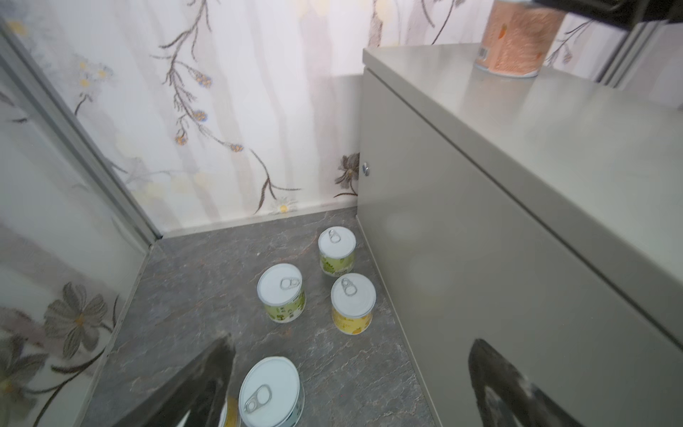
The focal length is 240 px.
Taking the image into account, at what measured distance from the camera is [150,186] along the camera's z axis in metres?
0.514

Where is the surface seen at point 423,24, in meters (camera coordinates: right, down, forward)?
(0.145, -0.343, 0.467)

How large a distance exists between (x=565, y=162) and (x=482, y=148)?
0.154 feet

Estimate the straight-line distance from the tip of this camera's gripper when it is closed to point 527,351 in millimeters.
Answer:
147

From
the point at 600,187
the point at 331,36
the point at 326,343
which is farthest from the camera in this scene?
the point at 331,36

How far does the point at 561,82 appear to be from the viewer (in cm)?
26.1

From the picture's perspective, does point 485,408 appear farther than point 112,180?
No

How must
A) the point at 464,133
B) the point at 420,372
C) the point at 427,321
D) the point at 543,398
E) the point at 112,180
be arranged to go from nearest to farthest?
the point at 543,398 → the point at 464,133 → the point at 427,321 → the point at 420,372 → the point at 112,180

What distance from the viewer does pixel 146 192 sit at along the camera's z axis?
51.8 cm

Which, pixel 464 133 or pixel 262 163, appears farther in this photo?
pixel 262 163

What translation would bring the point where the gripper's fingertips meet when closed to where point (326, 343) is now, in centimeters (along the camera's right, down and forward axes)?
(-3.7, 15.7, 30.6)

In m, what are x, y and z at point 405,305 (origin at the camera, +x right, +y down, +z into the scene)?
(0.088, 0.137, 0.371)

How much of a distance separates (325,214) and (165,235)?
1.296ft

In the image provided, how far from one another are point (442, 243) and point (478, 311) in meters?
0.065

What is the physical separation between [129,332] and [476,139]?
0.581m

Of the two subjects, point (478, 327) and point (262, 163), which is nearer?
point (478, 327)

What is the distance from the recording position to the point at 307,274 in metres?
0.492

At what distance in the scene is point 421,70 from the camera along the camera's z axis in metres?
0.282

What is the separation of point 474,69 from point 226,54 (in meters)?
0.396

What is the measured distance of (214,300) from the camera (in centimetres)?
44.9

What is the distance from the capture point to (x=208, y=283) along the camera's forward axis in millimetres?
474

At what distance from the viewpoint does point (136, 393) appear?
0.349 metres

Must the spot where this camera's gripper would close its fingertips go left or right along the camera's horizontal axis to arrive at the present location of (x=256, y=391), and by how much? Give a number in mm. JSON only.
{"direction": "left", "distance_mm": 117}

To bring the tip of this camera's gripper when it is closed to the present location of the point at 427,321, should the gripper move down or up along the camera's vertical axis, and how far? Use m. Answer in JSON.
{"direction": "down", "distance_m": 0.081}

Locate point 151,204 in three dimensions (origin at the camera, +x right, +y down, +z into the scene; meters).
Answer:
(-0.448, -0.015, 0.537)

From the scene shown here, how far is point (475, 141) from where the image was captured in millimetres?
177

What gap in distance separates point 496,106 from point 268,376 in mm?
388
